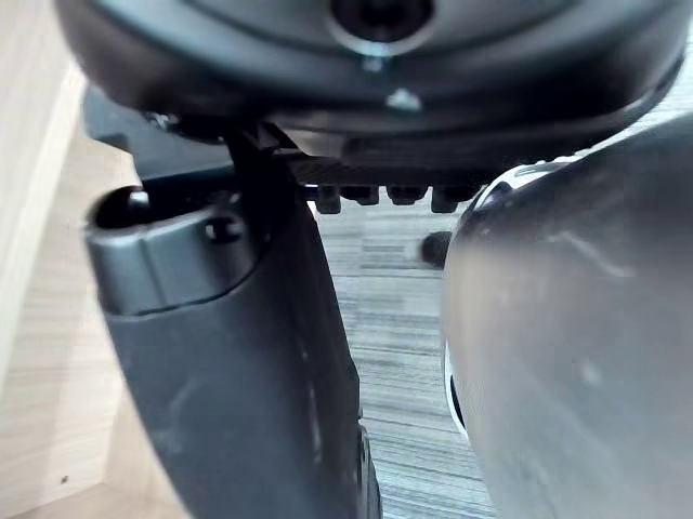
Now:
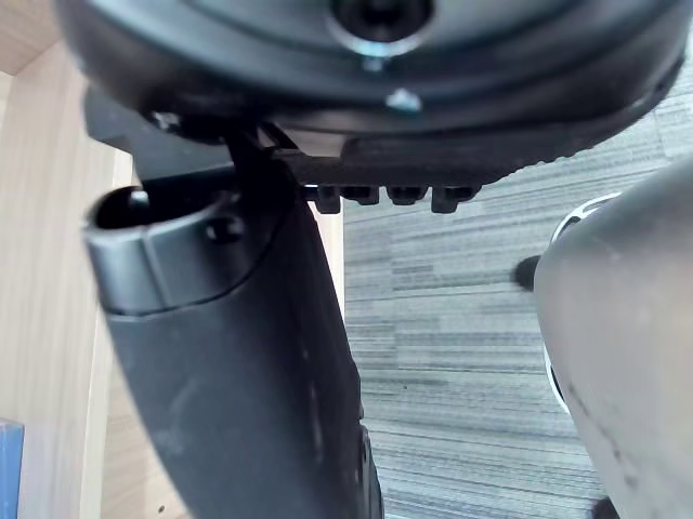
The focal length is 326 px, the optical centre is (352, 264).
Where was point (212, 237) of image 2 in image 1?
on the gripper
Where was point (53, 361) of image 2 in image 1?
out of view
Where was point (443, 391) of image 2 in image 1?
[398, 374]
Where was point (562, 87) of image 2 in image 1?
on the gripper
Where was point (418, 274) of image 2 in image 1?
[388, 253]
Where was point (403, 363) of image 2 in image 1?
[361, 343]
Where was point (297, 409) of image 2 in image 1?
on the gripper
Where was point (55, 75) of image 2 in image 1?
out of view
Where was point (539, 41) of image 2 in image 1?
on the gripper
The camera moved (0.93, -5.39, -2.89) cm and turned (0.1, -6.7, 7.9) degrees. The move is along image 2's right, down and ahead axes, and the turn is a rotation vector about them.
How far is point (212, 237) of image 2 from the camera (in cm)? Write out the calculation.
In image 1: it moves with the camera, so can't triangulate
Depth: about 4.3 cm
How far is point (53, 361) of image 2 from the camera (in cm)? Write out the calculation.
In image 1: out of view, so can't triangulate
Depth: about 32.9 cm
